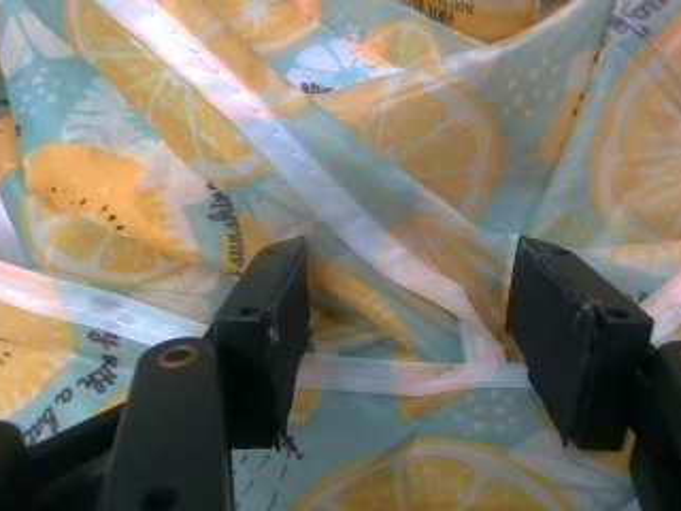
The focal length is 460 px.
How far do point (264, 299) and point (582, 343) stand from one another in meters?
0.049

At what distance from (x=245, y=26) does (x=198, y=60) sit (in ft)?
0.209

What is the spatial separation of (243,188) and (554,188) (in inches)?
2.96

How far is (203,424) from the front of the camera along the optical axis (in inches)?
2.13

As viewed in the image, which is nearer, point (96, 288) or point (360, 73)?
point (96, 288)

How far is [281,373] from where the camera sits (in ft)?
0.252

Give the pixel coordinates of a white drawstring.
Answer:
(413, 373)

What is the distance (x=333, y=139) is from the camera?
10.5 cm

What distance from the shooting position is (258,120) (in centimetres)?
10.7

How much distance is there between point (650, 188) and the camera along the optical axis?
12.8 cm

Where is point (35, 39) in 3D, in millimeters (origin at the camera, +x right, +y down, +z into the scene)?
(-87, -62, 135)

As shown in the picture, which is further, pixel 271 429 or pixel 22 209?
pixel 22 209

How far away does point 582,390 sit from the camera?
68 mm

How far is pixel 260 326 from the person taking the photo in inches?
2.74

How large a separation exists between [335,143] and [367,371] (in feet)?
0.176

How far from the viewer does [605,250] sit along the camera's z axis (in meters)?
0.103

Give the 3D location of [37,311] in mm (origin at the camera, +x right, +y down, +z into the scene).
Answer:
(-63, 12, 99)
